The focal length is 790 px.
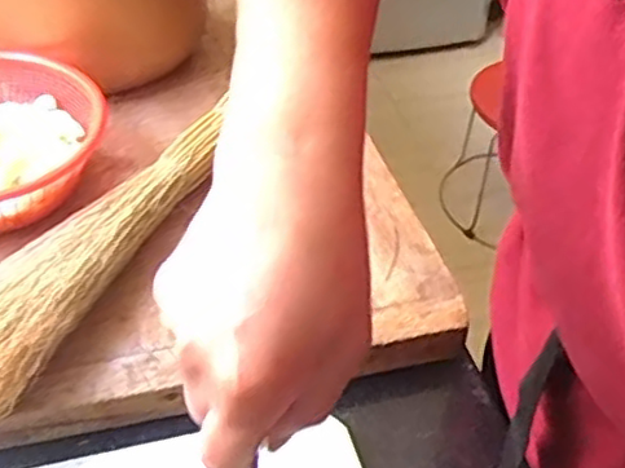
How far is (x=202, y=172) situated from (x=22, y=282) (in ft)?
0.525

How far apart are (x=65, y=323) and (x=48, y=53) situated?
0.855 ft

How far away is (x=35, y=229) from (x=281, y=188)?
0.340 meters

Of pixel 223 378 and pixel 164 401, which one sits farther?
pixel 164 401

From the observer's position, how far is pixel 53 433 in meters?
0.460

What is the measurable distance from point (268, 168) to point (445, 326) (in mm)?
260

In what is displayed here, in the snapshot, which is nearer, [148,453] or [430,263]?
[148,453]

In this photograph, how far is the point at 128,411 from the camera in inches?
18.38

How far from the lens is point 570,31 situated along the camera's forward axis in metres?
0.215

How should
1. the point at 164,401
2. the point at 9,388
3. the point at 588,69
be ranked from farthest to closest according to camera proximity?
the point at 164,401 → the point at 9,388 → the point at 588,69

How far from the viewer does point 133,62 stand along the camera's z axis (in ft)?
2.152

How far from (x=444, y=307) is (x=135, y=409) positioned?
0.204 m

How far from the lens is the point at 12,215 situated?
1.705 feet

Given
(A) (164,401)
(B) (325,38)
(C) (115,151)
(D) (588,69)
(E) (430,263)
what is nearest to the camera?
(D) (588,69)

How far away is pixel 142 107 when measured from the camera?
26.14 inches

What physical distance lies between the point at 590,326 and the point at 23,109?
0.471m

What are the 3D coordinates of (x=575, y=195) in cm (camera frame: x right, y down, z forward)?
(8.3, -1.2, 25.0)

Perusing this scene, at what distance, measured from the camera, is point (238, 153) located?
29.0 centimetres

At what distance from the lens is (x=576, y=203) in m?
0.251

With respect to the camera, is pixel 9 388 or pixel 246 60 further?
pixel 9 388

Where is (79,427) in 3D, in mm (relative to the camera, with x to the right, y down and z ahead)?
(-139, 115, 464)

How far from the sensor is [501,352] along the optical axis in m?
0.453

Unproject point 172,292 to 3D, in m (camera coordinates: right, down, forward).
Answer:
(-0.051, 0.021, 0.284)
